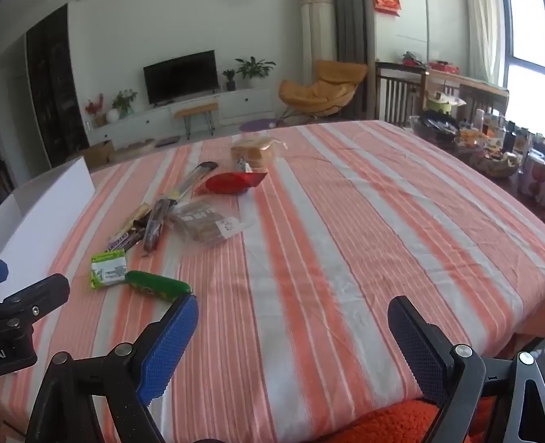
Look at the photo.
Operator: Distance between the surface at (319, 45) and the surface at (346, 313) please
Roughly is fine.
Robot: 2.9 metres.
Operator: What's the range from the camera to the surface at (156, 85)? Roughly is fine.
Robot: 2.5 metres.
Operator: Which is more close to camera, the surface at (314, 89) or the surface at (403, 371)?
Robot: The surface at (403, 371).
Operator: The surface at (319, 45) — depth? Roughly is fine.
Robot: 2.2 metres.
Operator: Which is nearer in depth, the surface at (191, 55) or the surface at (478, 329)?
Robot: The surface at (478, 329).
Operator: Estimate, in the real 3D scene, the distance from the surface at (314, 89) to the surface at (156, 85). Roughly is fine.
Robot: 1.8 metres.
